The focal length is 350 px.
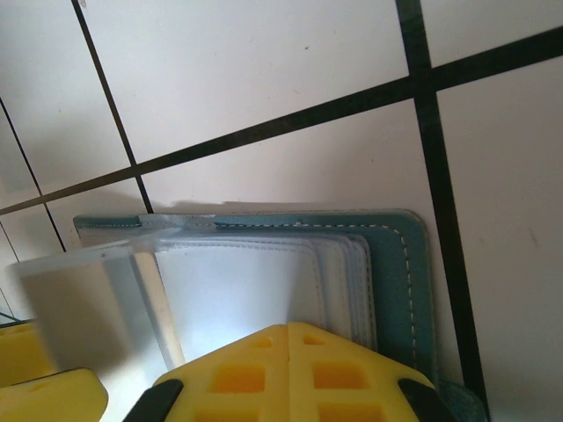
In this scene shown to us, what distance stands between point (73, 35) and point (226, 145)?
0.076 meters

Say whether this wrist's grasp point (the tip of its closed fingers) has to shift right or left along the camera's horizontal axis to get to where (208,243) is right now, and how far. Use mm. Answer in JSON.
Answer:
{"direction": "left", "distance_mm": 23}

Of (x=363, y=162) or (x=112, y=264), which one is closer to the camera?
(x=363, y=162)

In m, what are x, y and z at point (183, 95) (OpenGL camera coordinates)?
(-0.027, 0.033, -0.097)

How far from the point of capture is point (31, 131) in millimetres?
166

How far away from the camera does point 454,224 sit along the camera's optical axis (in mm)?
65

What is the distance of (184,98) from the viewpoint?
3.81 inches

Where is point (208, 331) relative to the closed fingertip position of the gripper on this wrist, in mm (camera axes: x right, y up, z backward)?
(-26, -5, -22)

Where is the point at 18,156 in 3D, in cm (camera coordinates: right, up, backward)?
(-14.3, 3.1, -18.7)

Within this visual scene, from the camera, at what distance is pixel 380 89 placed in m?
0.065

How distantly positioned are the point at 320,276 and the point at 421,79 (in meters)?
0.047

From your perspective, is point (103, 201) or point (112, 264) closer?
point (112, 264)

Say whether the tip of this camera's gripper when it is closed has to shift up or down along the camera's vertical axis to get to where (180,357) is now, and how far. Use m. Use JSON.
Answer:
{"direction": "down", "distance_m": 0.019}

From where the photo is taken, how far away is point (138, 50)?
0.332 feet

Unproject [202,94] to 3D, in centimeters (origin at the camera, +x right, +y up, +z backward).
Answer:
(-2.1, 3.2, -9.2)

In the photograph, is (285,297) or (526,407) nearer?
(526,407)

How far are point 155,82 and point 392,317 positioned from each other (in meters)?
0.091

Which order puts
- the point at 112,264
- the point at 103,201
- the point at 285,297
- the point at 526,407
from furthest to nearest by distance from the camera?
1. the point at 103,201
2. the point at 112,264
3. the point at 285,297
4. the point at 526,407

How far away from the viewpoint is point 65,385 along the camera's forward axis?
102 mm

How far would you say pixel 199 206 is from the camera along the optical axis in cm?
10.9

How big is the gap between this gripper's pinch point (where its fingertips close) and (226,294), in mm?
24

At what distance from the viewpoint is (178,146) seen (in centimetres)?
10.5

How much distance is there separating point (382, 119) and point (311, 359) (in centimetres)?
5.0

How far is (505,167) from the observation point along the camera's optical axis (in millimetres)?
58

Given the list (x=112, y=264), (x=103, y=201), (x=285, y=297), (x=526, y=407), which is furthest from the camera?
(x=103, y=201)

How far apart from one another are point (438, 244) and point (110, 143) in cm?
11.6

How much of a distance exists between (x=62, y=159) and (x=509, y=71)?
0.552 feet
